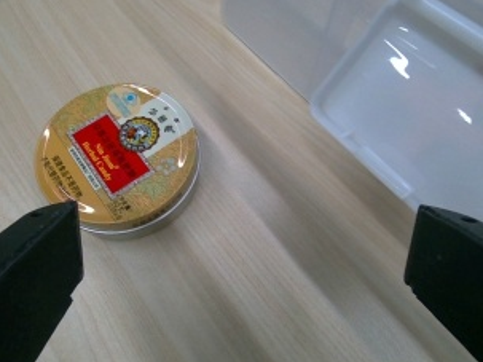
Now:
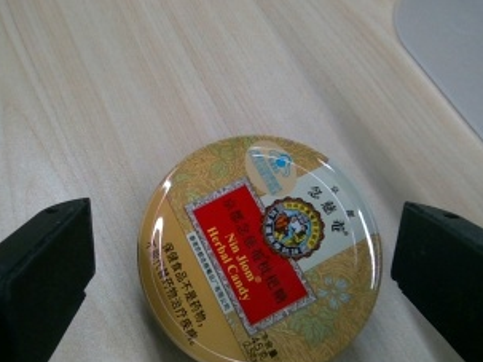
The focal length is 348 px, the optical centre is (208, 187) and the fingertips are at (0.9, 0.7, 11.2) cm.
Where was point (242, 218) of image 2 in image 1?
[105, 133]
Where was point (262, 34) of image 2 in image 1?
[130, 33]
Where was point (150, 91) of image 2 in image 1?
[50, 80]
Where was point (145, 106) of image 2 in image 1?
[47, 89]
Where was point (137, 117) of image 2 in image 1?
[41, 97]
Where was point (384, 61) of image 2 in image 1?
[216, 39]
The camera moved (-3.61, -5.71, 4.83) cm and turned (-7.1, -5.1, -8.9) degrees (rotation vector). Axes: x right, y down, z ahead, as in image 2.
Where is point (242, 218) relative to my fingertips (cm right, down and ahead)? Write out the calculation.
Same point in image 1: (105, 133)
Lens distortion: small
Without the rotation = (105, 133) rotated by (7.1, 5.1, 8.9) degrees = (148, 76)
Disparity in y = 76 - 218 = -142 px
Pixels from centre = 76 - 187 = -111 px
Depth = (focal length · move down - pixels from centre · move ahead) / disparity = (348 · (-5.71) - (-111) · 4.83) / (-142) = (-1987.08 - (-536.13)) / (-142) = -1450.95 / (-142) = 10.2 cm
Right of the camera = (x - centre x) · depth / focal length = (242 - 208) · 10.2 / 348 = 1.0 cm
Down from the camera = (y - centre y) · depth / focal length = (218 - 187) · 10.2 / 348 = 0.9 cm
Offset = (right, down, depth) - fingertips = (1.0, 0.9, 10.2) - (0.9, 0.7, 11.2) = (0.1, 0.2, -1.0) cm
Would the fingertips close on that exact spot? yes
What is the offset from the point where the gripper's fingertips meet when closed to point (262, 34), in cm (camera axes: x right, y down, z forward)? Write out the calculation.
Same point in image 1: (130, 33)
Lens distortion: small
Without the rotation = (130, 33) rotated by (7.1, 5.1, 8.9) degrees = (187, -28)
Disparity in x = 187 - 262 = -75 px
Pixels from centre = 187 - 208 = -21 px
Depth = (focal length · move right - pixels from centre · move ahead) / disparity = (348 · (-3.61) - (-21) · 4.83) / (-75) = (-1256.28 - (-101.43)) / (-75) = -1154.85 / (-75) = 15.4 cm
Right of the camera = (x - centre x) · depth / focal length = (262 - 208) · 15.4 / 348 = 2.4 cm
Down from the camera = (y - centre y) · depth / focal length = (34 - 187) · 15.4 / 348 = -6.8 cm
Offset = (right, down, depth) - fingertips = (2.4, -6.8, 15.4) - (0.9, 0.7, 11.2) = (1.5, -7.5, 4.2) cm
Would the fingertips close on that exact spot? no
